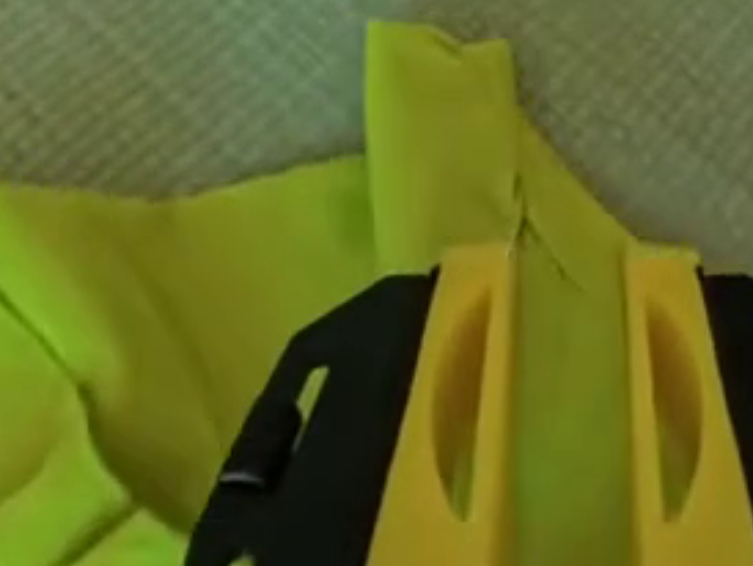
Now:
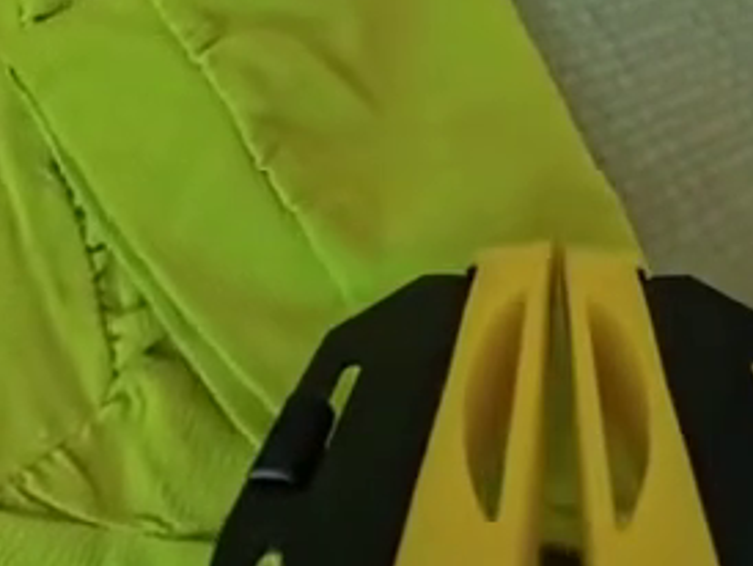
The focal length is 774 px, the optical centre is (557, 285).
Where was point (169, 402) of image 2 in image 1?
out of view
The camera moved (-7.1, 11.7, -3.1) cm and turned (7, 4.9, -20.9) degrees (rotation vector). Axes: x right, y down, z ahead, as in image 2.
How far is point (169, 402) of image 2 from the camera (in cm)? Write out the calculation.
In image 1: out of view, so can't triangulate
Depth by eye ≈ 15.2 cm
